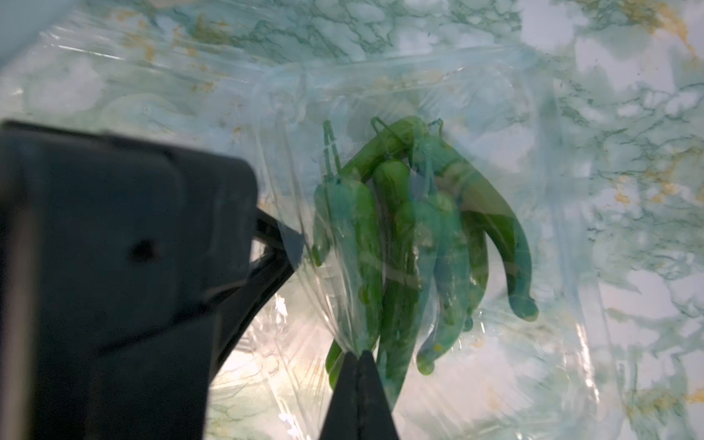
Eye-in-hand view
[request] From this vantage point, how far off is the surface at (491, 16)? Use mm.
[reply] 190mm
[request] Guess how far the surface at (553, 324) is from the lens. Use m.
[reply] 0.208m
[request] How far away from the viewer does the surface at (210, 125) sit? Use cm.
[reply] 16.3cm
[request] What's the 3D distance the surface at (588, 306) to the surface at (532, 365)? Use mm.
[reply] 59mm
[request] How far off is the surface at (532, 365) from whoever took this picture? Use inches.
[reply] 8.1in
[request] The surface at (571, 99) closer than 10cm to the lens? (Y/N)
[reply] N
